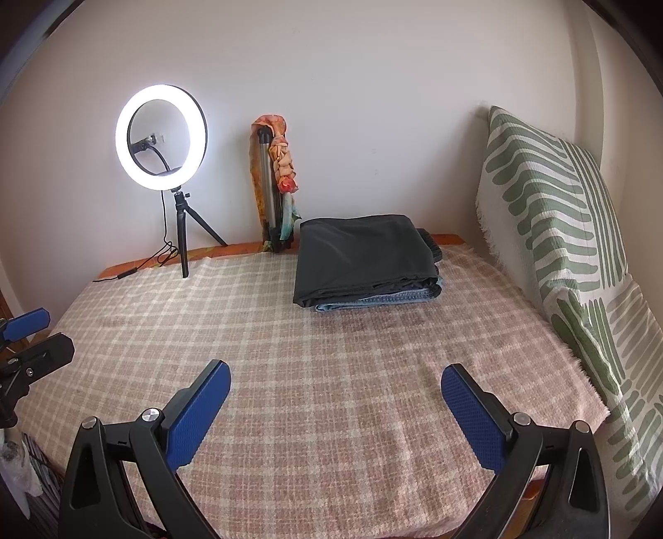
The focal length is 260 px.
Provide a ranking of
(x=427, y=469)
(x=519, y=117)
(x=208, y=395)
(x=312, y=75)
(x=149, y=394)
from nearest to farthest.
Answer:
(x=208, y=395) → (x=427, y=469) → (x=149, y=394) → (x=312, y=75) → (x=519, y=117)

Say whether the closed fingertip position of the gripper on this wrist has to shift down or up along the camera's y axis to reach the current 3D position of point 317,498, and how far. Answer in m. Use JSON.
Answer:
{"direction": "down", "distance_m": 0.173}

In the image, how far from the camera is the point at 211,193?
57.5 centimetres

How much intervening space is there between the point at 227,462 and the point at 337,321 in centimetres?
26.6

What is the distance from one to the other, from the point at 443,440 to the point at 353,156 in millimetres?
605

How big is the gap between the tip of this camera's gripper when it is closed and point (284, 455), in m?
0.181

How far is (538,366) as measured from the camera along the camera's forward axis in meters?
0.292

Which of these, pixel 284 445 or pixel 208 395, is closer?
pixel 208 395

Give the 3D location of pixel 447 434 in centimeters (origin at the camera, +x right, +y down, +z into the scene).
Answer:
(13.1, 17.1, 23.5)

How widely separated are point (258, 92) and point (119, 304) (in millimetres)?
593

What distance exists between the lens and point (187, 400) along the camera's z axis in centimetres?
7.3

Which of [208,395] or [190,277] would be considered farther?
[190,277]

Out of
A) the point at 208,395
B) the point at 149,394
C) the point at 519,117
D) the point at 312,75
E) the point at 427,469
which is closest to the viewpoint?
the point at 208,395

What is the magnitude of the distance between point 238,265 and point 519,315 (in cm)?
61.4

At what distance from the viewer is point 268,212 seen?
546mm

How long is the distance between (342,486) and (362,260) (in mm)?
343

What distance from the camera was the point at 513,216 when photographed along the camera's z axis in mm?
491

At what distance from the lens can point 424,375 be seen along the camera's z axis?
12.16 inches

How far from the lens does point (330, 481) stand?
7.88 inches

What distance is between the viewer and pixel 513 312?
40.3cm

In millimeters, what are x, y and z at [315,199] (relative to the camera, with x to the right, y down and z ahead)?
(-46, -222, 624)

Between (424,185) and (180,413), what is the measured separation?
709 mm

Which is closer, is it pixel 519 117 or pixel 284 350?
pixel 284 350

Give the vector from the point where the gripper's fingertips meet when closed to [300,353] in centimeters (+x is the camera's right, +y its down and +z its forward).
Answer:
(-4.8, 5.9, 22.0)

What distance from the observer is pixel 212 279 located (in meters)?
0.512

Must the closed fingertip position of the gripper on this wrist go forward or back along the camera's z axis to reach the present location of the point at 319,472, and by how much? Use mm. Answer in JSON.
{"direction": "forward", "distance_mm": 80}

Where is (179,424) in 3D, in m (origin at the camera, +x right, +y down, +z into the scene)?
(-0.049, 0.044, 0.061)
